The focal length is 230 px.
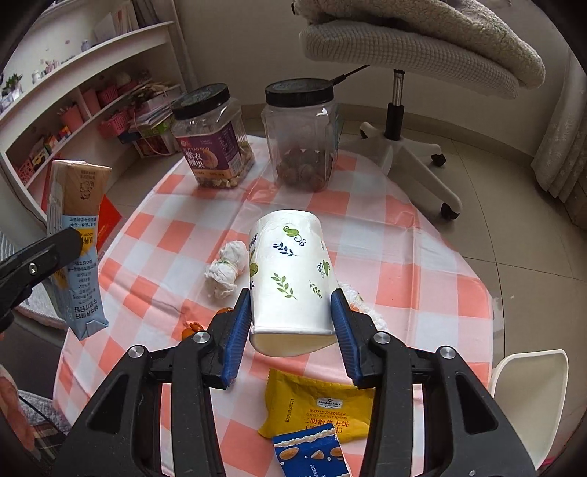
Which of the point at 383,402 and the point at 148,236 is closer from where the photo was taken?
the point at 383,402

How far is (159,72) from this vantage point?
2.816 ft

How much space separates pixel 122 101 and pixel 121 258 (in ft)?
3.833

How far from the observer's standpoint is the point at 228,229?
0.320 meters

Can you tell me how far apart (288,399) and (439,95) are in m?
1.256

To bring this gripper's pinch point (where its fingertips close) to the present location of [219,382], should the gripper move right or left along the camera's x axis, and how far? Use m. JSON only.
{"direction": "left", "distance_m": 0.026}

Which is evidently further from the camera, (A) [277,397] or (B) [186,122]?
(B) [186,122]

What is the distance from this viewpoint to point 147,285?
0.912ft

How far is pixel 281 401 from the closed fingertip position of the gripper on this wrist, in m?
0.123

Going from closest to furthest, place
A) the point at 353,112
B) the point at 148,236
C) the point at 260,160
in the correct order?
1. the point at 148,236
2. the point at 260,160
3. the point at 353,112

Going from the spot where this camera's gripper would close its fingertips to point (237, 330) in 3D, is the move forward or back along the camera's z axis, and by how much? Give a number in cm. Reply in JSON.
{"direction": "back", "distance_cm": 4.4}

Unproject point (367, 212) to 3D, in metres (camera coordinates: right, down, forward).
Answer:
(0.105, -0.039, 0.307)

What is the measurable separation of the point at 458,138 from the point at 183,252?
4.312ft

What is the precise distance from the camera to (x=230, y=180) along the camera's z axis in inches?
14.47

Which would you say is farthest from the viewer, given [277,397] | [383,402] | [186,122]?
[186,122]

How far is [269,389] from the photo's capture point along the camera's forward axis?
7.28 inches

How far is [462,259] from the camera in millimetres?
257

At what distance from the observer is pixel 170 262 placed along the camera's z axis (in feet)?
0.978

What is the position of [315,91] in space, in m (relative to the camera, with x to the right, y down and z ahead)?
(0.027, -0.181, 0.234)

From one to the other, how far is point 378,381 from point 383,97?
1193mm

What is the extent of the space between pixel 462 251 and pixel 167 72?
159.3 centimetres

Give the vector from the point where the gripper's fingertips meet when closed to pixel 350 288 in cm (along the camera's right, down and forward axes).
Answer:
(5.8, 1.4, 9.6)

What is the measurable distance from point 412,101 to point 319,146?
95.9 centimetres

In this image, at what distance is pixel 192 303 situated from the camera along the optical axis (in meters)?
0.256

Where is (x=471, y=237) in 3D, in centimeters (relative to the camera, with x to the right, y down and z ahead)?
(56.3, -0.8, 55.5)

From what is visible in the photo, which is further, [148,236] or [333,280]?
[148,236]

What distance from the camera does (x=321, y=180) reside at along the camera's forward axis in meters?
0.337
